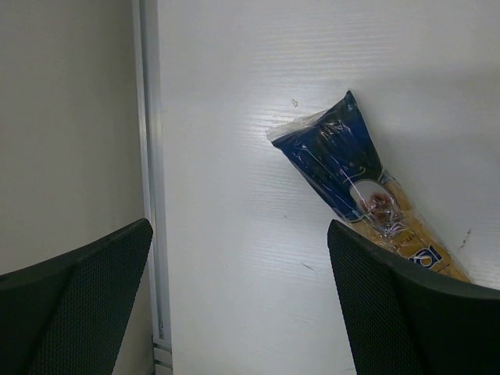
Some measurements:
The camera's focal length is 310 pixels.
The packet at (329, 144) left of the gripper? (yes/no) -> No.
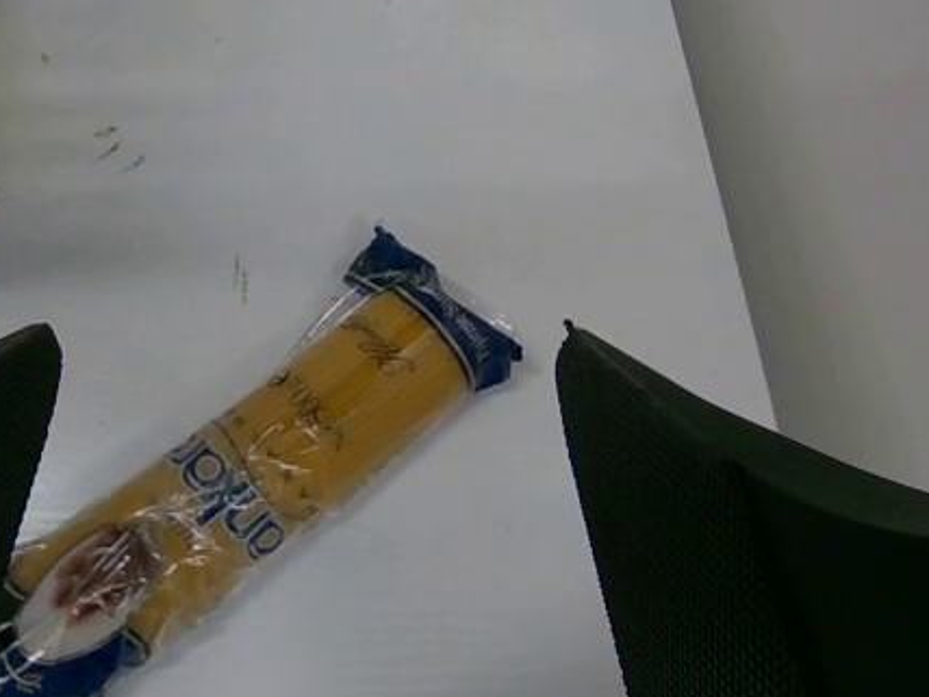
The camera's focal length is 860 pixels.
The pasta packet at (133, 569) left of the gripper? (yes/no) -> Yes.
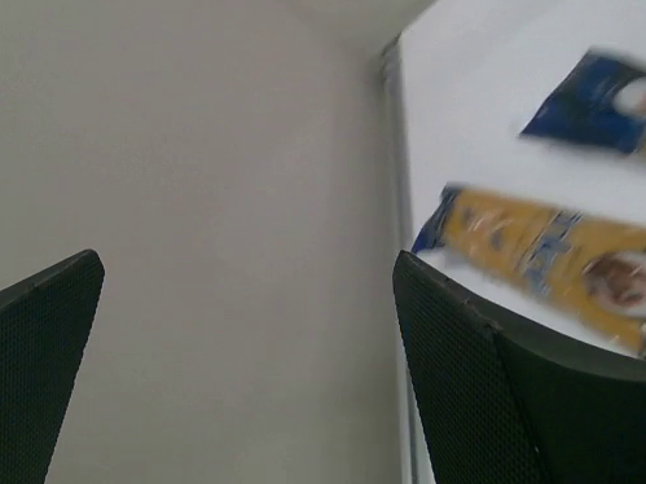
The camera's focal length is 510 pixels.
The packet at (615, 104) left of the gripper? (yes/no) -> No.
